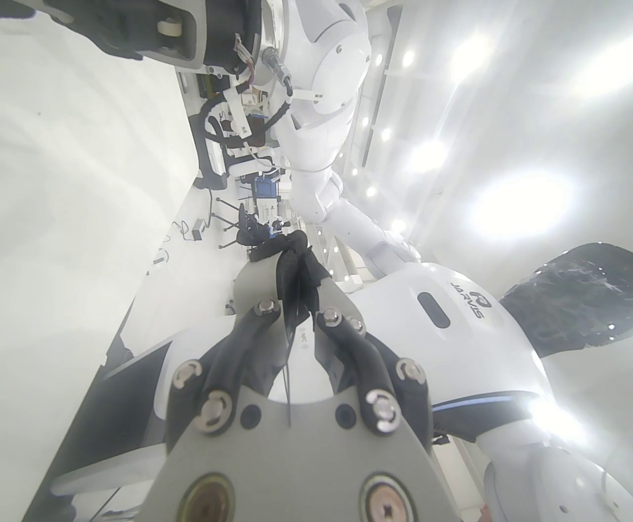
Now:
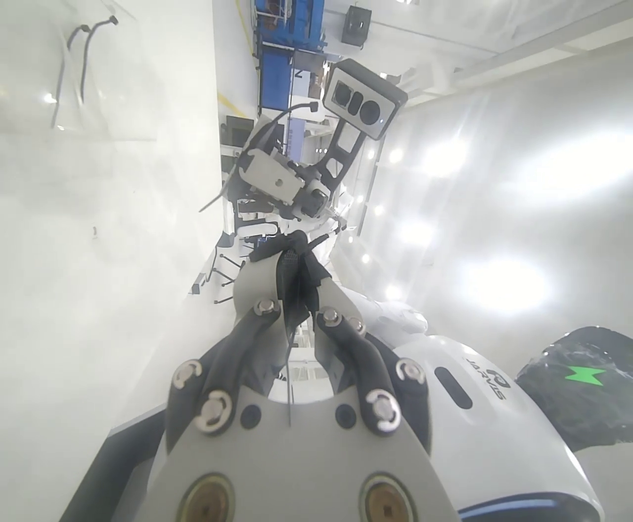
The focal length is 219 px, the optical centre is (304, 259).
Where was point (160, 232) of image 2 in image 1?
[104, 168]
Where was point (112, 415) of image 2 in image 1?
[98, 353]
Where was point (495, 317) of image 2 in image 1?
[499, 243]
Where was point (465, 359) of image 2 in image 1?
[450, 283]
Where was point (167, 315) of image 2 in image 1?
[142, 260]
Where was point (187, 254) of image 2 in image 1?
[152, 195]
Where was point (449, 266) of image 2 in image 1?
[458, 193]
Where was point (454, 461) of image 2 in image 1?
[425, 371]
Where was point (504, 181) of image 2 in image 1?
[537, 81]
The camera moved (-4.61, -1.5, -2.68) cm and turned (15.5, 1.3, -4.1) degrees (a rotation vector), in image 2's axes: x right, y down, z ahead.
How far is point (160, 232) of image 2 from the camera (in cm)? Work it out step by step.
In image 1: (104, 168)
Lens distortion: small
With the camera's turn undone = (104, 168) rotated by (-15.5, -1.3, 4.1) degrees = (116, 218)
Shift in x = 116 - 160 = -44 px
Pixels from centre = 116 - 304 = -188 px
Depth = (focal length · move right - pixels from centre · move ahead) / shift = (219 · (-4.61) - (-188) · (-2.68)) / (-44) = (-1009.59 - 503.84) / (-44) = -1513.43 / (-44) = 34.4 cm
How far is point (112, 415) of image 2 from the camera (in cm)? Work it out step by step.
In image 1: (98, 353)
Lens distortion: small
With the camera's turn undone = (98, 353) rotated by (-15.5, -1.3, 4.1) degrees = (42, 419)
Shift in x = 42 - 112 = -70 px
Pixels from centre = 42 - 304 = -262 px
Depth = (focal length · move right - pixels from centre · move ahead) / shift = (219 · (-4.61) - (-262) · (-2.68)) / (-70) = (-1009.59 - 702.16) / (-70) = -1711.75 / (-70) = 24.5 cm
